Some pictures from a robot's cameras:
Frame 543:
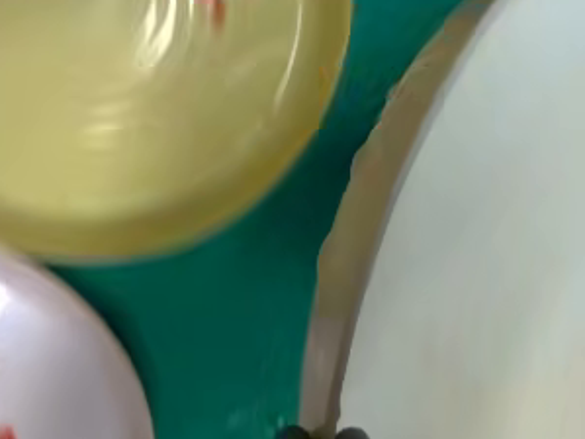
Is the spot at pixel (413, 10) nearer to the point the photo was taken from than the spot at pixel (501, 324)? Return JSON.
{"estimate": false}
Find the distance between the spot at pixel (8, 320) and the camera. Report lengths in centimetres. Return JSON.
{"estimate_cm": 23.8}
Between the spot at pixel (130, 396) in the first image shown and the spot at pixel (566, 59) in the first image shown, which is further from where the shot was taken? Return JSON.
{"estimate": "spot at pixel (130, 396) in the first image shown"}
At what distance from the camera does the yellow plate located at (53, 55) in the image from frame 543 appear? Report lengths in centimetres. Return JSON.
{"estimate_cm": 23.6}
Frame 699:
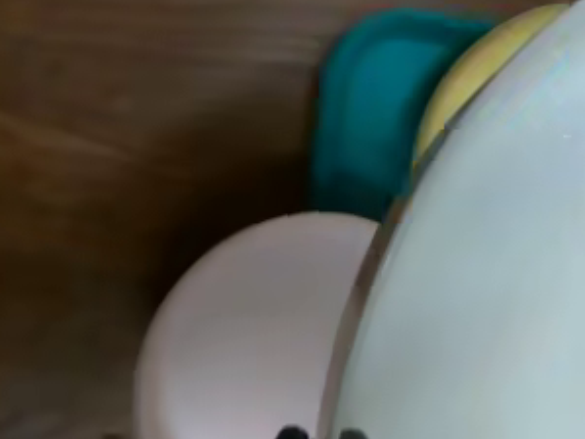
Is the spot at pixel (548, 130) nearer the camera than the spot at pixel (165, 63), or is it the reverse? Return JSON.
{"estimate": "spot at pixel (548, 130)"}
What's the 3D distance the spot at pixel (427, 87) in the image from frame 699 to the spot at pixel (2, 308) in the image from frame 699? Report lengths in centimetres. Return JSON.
{"estimate_cm": 27.2}
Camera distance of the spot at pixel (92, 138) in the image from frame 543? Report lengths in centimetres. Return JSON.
{"estimate_cm": 24.1}
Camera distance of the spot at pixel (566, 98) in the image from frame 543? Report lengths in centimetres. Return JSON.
{"estimate_cm": 12.7}
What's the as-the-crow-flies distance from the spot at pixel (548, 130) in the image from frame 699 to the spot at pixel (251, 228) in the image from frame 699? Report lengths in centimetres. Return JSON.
{"estimate_cm": 25.9}
